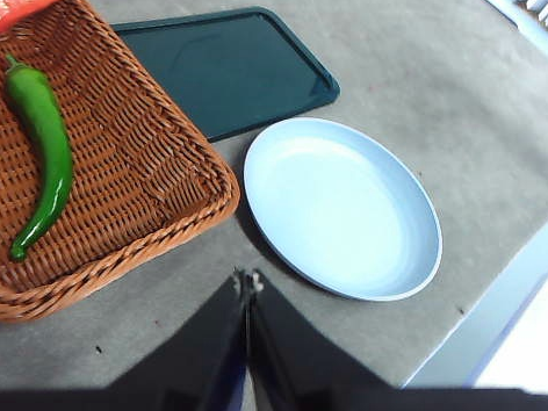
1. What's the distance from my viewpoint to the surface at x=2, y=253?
Approximately 34.6 cm.
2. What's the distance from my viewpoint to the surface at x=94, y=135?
Approximately 42.6 cm.
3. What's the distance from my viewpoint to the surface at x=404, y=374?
Approximately 43.1 cm.
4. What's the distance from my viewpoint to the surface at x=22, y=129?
Approximately 40.4 cm.
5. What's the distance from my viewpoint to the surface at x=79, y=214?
Approximately 38.4 cm.
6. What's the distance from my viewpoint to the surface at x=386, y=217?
Approximately 52.4 cm.
